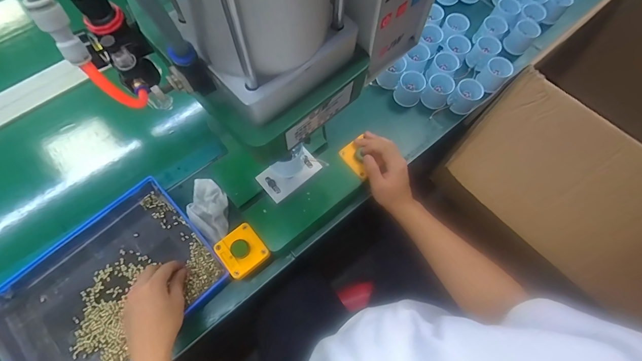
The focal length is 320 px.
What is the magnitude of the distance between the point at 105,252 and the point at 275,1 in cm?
56.2

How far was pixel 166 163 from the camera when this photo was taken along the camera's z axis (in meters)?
0.648

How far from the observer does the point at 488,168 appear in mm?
712

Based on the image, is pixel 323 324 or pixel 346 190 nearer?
pixel 346 190

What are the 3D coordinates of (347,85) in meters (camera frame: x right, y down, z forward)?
(0.022, -0.081, 0.270)

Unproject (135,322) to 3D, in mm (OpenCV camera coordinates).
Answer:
(-254, 194, 433)

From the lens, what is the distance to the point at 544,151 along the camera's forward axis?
1.895 ft

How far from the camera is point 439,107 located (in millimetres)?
687

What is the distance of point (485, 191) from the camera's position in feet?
2.489

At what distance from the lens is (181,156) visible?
0.648 metres

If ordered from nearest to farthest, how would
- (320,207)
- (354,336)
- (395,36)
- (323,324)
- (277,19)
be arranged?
1. (277,19)
2. (395,36)
3. (354,336)
4. (320,207)
5. (323,324)

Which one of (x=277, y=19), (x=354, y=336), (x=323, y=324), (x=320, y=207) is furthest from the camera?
(x=323, y=324)

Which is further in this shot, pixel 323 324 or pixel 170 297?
pixel 323 324

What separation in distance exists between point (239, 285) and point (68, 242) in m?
0.306

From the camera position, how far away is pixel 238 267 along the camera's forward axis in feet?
1.619

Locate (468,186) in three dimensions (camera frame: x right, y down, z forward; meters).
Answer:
(0.364, 0.014, 0.780)

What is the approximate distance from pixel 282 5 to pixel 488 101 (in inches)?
21.27

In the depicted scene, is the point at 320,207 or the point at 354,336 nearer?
the point at 354,336

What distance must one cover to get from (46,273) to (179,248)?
227 mm

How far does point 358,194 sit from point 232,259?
0.776ft

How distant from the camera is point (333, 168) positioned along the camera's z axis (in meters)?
0.552

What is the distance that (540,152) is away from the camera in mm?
587

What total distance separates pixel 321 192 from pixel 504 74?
1.614 ft
